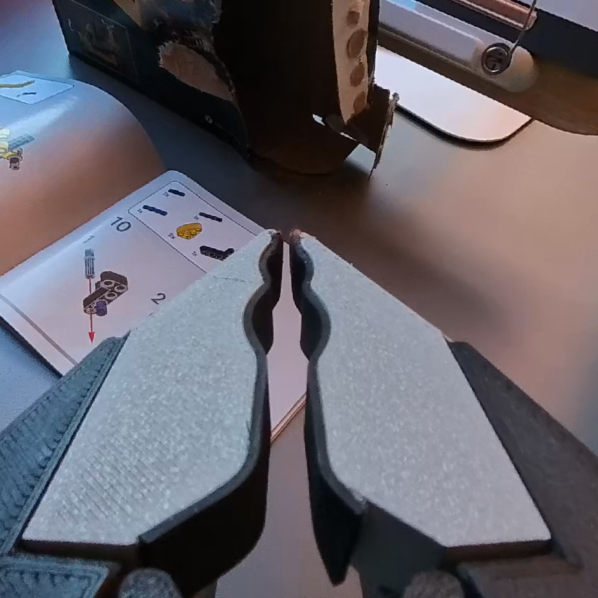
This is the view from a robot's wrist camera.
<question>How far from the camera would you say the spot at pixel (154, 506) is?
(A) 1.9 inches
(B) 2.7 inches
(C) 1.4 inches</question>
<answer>B</answer>
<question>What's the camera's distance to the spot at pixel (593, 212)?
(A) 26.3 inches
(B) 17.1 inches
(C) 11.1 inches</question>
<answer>C</answer>
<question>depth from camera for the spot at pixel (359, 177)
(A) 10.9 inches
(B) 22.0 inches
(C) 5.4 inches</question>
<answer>A</answer>
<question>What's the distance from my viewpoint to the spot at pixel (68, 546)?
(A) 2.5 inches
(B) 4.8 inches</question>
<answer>A</answer>
